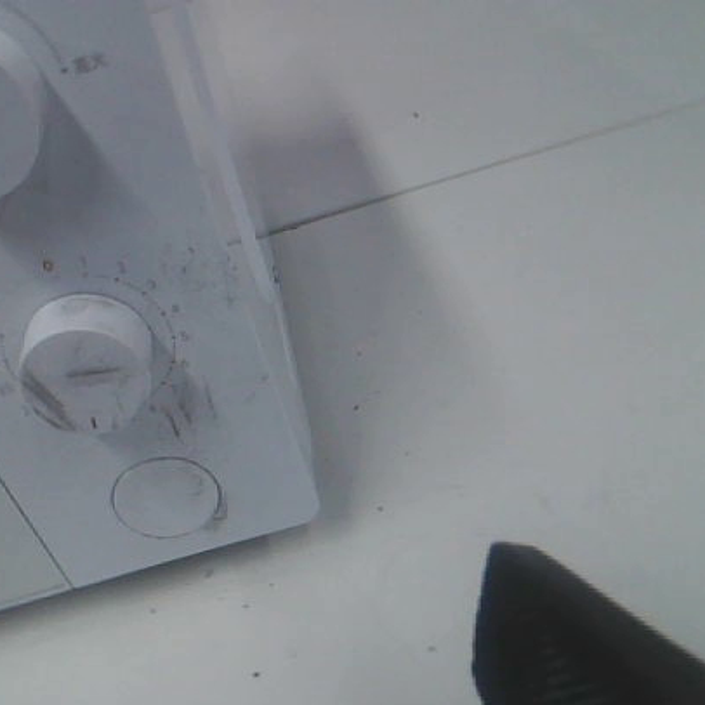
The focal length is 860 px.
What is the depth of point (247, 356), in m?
0.251
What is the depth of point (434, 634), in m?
0.263
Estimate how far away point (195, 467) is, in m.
0.273
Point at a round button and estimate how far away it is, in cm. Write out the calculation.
Pixel: (164, 497)
Endpoints: (112, 499), (221, 499)
Size in pixels = 221 - 112 = 109 px
Actual size ≈ 3.5 cm
Depth = focal length · actual size / size in pixels = 860 · 3.5 / 109 = 27.6 cm
